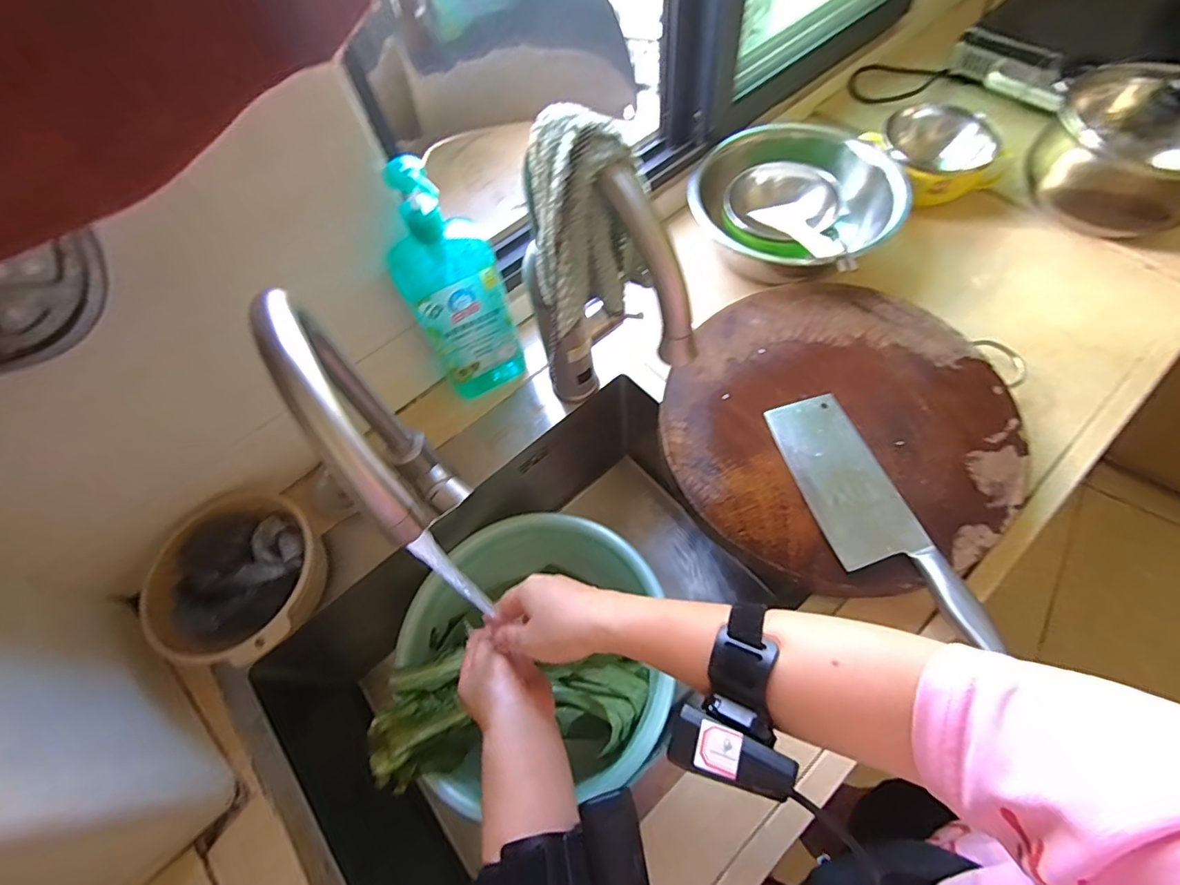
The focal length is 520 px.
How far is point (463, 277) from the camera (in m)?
0.521
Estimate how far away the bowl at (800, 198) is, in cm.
66.7
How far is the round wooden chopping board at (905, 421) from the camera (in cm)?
55.9
